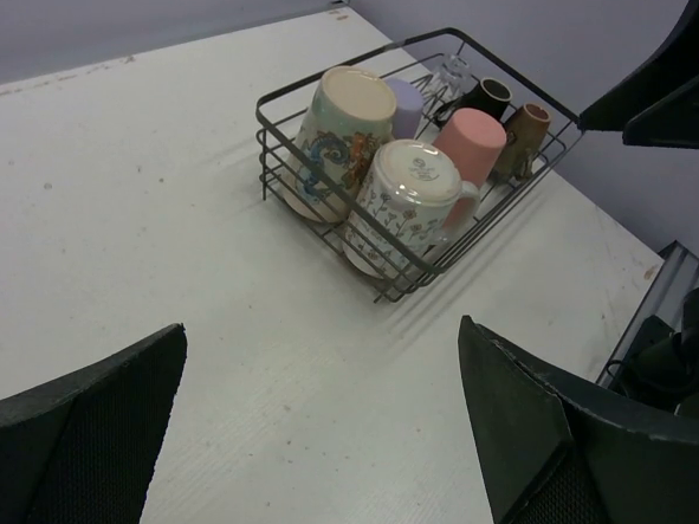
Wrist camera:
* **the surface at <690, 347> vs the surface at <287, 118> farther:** surface at <287, 118>
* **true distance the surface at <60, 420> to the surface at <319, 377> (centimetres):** 35.6
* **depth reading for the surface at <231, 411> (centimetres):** 38.5
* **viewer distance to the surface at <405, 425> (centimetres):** 42.6
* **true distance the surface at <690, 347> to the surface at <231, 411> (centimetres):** 44.1
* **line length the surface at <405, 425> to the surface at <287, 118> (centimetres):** 40.8
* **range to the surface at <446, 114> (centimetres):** 68.0
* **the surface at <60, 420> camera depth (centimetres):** 8.1
